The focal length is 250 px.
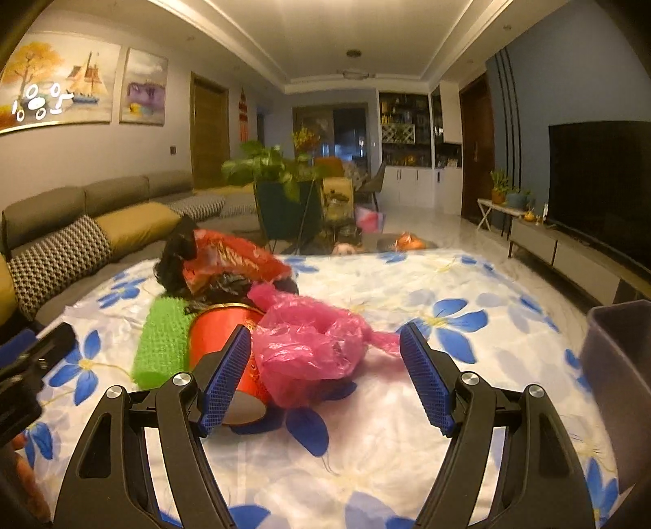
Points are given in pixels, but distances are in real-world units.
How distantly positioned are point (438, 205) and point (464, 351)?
4.767 metres

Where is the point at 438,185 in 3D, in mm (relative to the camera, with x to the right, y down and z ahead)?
(2162, -1547, 4256)

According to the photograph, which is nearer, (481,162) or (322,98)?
(481,162)

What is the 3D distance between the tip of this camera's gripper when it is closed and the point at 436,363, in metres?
0.063

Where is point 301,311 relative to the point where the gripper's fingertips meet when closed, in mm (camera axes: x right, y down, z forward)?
(-17, -5, 44)

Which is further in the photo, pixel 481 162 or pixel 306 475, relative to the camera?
pixel 481 162

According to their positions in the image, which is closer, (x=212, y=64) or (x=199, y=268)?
(x=199, y=268)

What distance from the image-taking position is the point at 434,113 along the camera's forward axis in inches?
150.61

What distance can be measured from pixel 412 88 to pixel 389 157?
1.573 metres

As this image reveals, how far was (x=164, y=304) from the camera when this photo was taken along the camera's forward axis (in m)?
0.246

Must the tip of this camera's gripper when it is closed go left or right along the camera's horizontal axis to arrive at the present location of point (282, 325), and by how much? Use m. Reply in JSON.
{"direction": "left", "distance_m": 0.029}

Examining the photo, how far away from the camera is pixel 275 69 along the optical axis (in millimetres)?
3296

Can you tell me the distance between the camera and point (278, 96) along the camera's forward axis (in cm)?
428.4

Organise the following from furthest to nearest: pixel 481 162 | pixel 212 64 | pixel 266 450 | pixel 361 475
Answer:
1. pixel 481 162
2. pixel 212 64
3. pixel 266 450
4. pixel 361 475

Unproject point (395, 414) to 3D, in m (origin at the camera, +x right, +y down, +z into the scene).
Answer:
(0.050, 0.103, 0.149)

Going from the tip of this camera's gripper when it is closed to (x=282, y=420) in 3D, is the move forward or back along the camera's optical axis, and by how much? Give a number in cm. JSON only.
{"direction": "forward", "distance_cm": 3.0}

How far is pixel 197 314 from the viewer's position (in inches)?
7.66

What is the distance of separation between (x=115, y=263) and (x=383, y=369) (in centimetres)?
150.2

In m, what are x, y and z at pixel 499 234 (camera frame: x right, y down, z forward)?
(2.151, -0.403, 2.535)

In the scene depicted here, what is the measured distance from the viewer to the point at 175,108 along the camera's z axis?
1937 millimetres

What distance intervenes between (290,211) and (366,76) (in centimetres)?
376.4

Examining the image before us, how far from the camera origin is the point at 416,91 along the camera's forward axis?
12.489ft

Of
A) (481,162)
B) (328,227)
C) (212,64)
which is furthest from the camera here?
(481,162)

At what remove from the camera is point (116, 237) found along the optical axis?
1.083 m

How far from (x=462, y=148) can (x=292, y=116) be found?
3.397 metres

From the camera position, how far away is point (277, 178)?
0.570 meters

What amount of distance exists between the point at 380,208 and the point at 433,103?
8.035 ft
